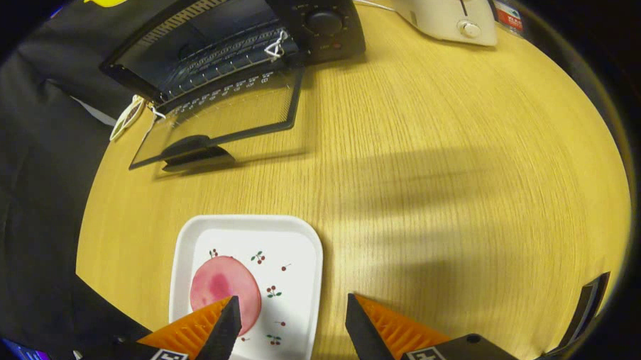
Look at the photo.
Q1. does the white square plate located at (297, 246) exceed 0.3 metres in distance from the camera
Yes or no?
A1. no

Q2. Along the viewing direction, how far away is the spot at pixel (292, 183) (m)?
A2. 0.193 metres

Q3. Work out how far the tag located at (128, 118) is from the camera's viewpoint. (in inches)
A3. 17.4 inches

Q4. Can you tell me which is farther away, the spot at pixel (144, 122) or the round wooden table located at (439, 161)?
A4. the spot at pixel (144, 122)

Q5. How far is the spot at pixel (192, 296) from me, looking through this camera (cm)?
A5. 16.5 centimetres

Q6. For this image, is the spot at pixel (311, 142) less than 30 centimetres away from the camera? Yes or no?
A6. yes

